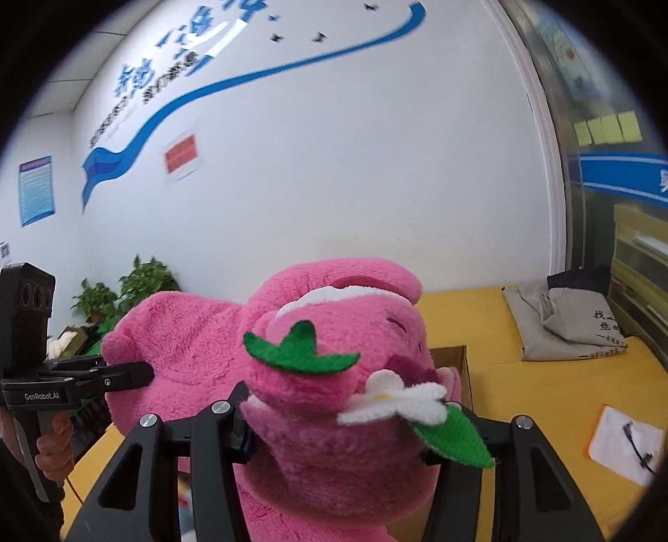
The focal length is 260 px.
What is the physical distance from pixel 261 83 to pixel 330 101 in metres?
0.291

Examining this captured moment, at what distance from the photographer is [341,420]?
0.064 meters

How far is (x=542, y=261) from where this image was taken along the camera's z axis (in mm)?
670

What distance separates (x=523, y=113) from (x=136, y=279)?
1.795 m

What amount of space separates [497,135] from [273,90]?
76.3 centimetres

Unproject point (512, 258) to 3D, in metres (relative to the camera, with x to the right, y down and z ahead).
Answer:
(0.587, -0.104, 0.706)

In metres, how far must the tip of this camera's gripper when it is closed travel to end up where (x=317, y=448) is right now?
0.066

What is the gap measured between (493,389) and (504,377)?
43 mm

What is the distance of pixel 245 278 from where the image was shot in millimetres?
1027

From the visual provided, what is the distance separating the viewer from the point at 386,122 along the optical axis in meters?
0.658

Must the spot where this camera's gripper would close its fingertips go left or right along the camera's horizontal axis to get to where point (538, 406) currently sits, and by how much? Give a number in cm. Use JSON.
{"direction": "right", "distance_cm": 34.9}

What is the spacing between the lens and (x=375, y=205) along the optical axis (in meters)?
0.776

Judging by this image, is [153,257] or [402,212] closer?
[402,212]

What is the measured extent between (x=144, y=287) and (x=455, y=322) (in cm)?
132.2

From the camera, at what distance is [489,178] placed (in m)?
0.636

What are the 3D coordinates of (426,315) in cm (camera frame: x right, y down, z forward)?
(25.6, 7.5, 69.7)

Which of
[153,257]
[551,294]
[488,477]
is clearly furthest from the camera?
[153,257]

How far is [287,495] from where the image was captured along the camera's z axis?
7.4cm

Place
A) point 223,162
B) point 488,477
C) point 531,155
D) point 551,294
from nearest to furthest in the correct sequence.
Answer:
1. point 488,477
2. point 551,294
3. point 531,155
4. point 223,162

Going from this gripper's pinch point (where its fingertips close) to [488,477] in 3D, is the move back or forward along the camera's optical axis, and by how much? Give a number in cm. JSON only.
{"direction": "forward", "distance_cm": 10.6}

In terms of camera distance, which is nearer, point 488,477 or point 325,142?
point 488,477

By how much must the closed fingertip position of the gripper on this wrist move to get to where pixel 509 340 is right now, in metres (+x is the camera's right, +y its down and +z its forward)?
(0.405, 0.082, 0.362)

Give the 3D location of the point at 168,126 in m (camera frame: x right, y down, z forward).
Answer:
(-0.782, -0.763, 0.829)

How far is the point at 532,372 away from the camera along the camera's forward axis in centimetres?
37.8

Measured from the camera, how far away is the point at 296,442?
6.5cm

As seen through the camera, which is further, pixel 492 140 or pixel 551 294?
pixel 492 140

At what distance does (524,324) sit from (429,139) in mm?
582
